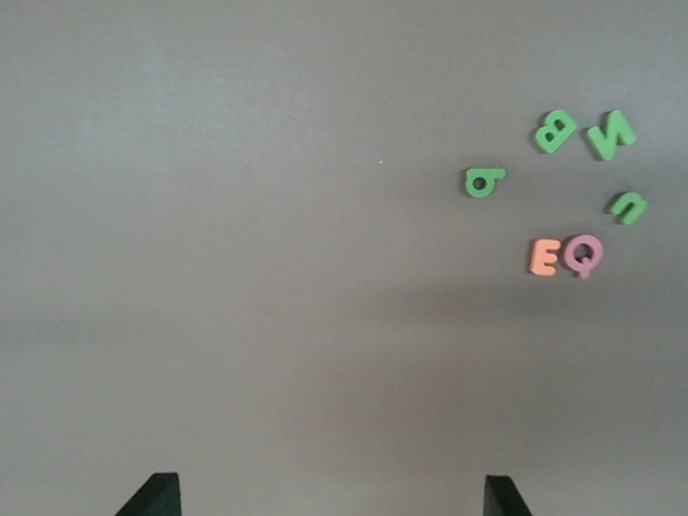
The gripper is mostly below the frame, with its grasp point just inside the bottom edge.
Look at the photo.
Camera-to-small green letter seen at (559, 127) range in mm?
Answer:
427
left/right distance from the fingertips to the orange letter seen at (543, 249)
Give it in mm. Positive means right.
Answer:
+168
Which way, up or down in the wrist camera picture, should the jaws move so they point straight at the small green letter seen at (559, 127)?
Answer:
up
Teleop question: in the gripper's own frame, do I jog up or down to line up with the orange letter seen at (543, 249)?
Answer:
up
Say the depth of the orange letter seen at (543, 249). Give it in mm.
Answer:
452
